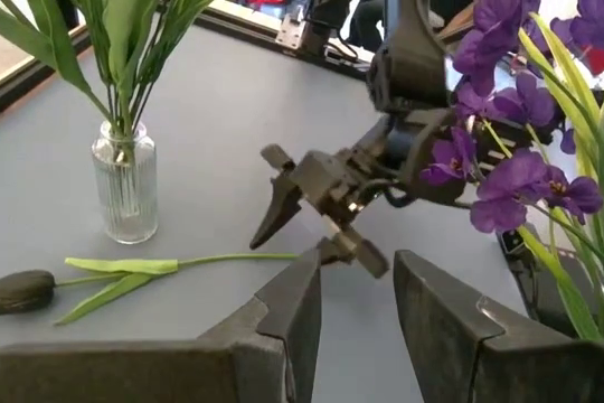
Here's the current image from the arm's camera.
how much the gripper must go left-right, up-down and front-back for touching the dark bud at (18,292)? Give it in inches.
10.4 to the left; 4.5 down; 6.1 forward
